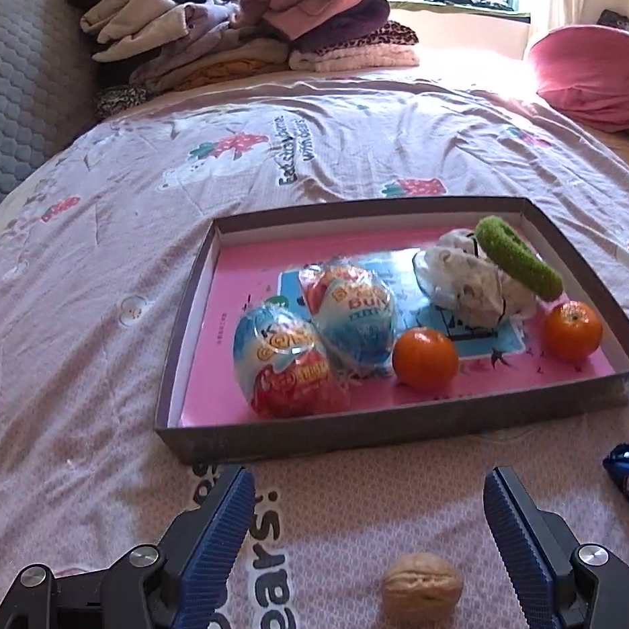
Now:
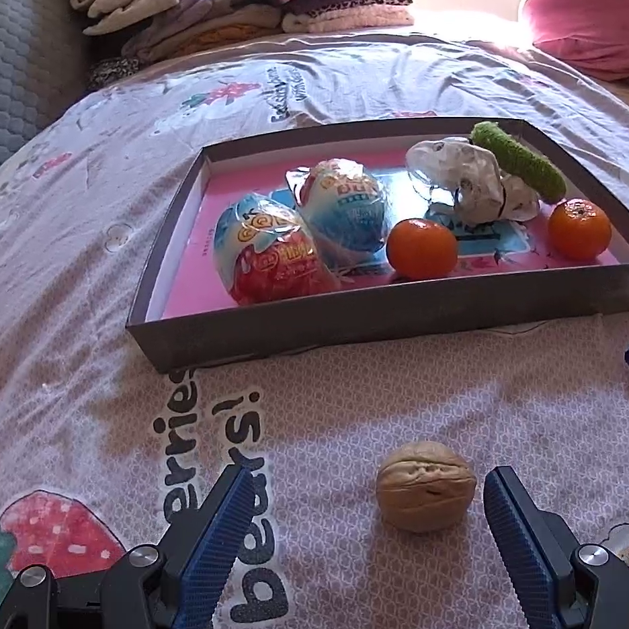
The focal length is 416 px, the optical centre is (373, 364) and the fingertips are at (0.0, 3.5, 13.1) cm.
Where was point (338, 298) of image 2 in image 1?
[348, 417]
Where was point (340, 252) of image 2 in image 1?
[350, 363]
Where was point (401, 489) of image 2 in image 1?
[402, 595]
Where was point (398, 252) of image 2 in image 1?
[402, 365]
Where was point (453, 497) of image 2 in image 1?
[444, 600]
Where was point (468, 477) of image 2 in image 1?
[456, 584]
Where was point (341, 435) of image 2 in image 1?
[351, 537]
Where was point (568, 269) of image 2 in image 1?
[558, 384]
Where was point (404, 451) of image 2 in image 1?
[405, 562]
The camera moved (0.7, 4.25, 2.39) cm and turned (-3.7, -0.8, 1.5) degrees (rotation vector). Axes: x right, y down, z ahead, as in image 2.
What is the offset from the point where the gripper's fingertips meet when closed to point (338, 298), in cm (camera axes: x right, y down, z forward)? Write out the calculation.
In image 1: (348, 417)
Lens distortion: small
With the camera's turn undone = (348, 417) rotated by (3.7, 0.8, -1.5) degrees = (355, 390)
Parallax in y = 390 − 298 = 92 px
Pixels from centre = 390 − 364 = 26 px
Depth = (focal length × move down − pixels from centre × move ahead) / parallax = (416 × 4.25 − 26 × 2.39) / 92 = (1768 − 62.14) / 92 = 1705.86 / 92 = 18.5 cm
Right of the camera = (x − centre x) × depth / focal length = (338 − 373) × 18.5 / 416 = -1.6 cm
Down from the camera = (y − centre y) × depth / focal length = (298 − 364) × 18.5 / 416 = -2.9 cm
Offset = (right, down, depth) − fingertips = (-1.6, -2.9, 18.5) − (0.0, 3.5, 13.1) = (-1.6, -6.4, 5.4) cm
Between the fingers? no
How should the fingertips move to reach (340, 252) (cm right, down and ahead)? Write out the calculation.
In image 1: (350, 363)
Lens distortion: small
With the camera's turn undone = (350, 363) rotated by (3.7, 0.8, -1.5) degrees = (355, 337)
Parallax in y = 337 − 252 = 85 px
Pixels from centre = 337 − 364 = -27 px
Depth = (focal length × move down − pixels from centre × move ahead) / parallax = (416 × 4.25 − (-27) × 2.39) / 85 = (1768 − (-64.53)) / 85 = 1832.53 / 85 = 21.6 cm
Right of the camera ≈ -1.8 cm
Down from the camera ≈ -6.0 cm
Offset = (right, down, depth) − fingertips = (-1.8, -6.0, 21.6) − (0.0, 3.5, 13.1) = (-1.8, -9.5, 8.5) cm
Between the fingers? no
